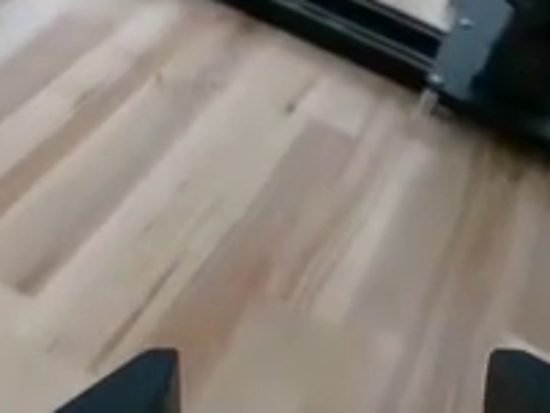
Q1. 90 centimeters — is the surface at (99, 294) closer than that to the camera?
A: Yes B: No
A1. A

Q2. 90 centimeters — is the surface at (488, 195) closer than that to the camera?
A: No B: Yes
A2. B

Q3. 70 centimeters — is the surface at (94, 356) closer than that to the camera?
A: Yes B: No
A3. A

